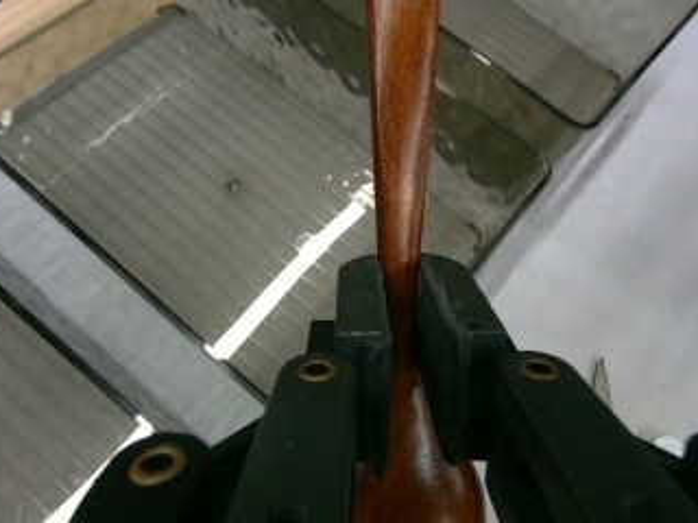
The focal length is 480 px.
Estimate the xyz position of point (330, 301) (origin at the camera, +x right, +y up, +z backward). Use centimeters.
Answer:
(-1.0, -2.1, -24.9)

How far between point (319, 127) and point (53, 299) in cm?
17.2

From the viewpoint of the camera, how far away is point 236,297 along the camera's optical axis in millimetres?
245

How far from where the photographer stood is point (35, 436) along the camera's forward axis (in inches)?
8.40

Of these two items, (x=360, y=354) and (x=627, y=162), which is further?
(x=627, y=162)

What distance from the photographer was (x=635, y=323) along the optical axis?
26.6 cm

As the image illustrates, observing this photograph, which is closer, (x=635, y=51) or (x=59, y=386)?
(x=59, y=386)

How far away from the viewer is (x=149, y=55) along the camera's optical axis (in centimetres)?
29.6

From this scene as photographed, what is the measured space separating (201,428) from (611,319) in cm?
22.8

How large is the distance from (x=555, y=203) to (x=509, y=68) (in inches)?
4.15

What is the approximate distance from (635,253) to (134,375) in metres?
0.289

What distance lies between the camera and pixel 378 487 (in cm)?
9.1

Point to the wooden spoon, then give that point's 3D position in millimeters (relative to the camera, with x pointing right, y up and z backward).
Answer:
(402, 131), at (10, 24, -87)

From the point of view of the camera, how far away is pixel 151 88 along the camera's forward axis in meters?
0.288

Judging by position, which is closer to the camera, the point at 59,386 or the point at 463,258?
the point at 59,386

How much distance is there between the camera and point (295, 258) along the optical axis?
25.7cm

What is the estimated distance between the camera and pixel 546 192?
0.292 metres

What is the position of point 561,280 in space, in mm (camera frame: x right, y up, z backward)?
(124, -11, -272)
